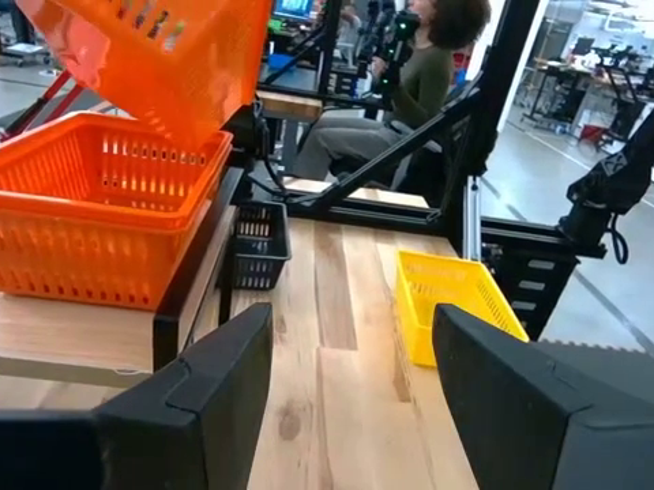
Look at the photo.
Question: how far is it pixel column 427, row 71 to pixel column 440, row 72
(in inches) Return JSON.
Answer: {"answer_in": 1.9}

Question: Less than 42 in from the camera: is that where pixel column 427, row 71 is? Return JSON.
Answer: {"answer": false}

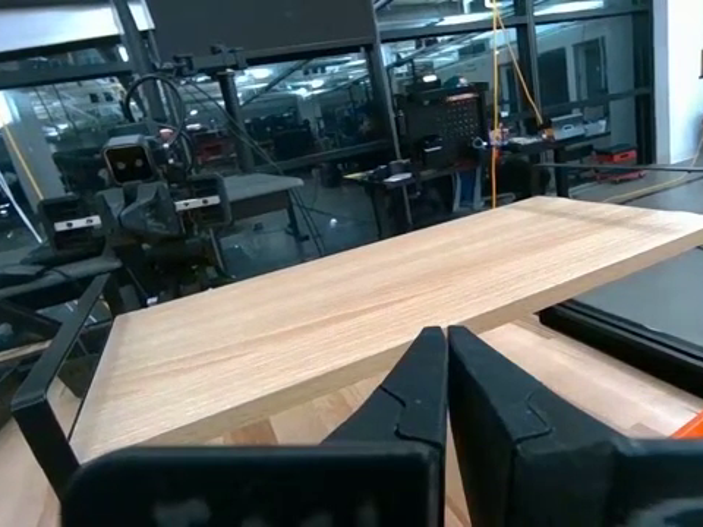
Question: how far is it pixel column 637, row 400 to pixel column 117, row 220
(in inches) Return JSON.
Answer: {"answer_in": 20.8}

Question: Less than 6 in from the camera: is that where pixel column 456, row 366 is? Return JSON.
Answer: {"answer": true}

